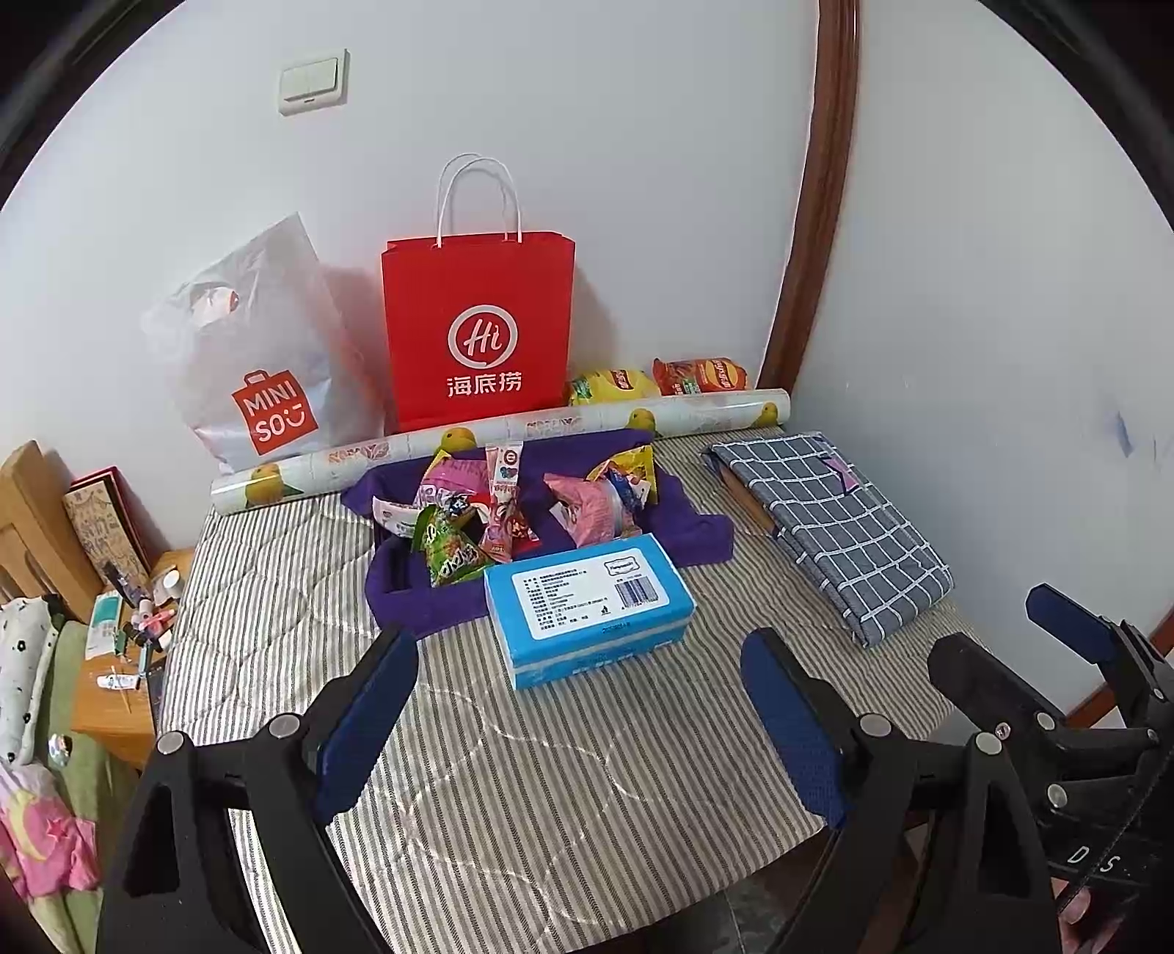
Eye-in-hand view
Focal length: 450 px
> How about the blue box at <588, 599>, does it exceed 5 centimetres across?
Yep.
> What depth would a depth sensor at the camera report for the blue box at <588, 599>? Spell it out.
Thirty-five centimetres.
